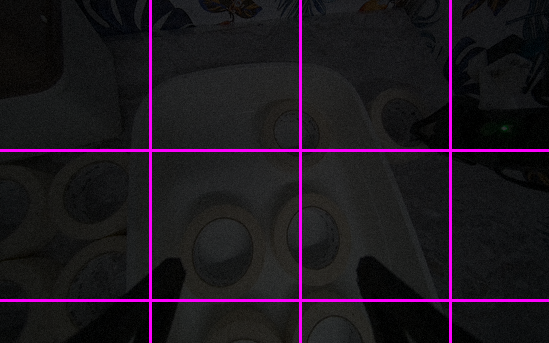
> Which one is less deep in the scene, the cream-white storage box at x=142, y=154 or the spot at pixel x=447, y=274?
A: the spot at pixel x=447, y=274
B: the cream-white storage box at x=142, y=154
B
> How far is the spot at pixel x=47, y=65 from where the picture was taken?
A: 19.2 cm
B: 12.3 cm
A
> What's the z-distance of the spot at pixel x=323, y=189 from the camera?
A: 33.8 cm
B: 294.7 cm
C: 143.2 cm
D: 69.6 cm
A
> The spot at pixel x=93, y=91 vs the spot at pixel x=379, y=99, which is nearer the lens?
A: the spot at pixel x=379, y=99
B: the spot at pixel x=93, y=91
B
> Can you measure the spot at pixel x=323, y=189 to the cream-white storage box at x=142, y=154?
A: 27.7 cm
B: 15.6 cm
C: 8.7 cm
A
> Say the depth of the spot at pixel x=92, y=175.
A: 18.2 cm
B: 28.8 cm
B
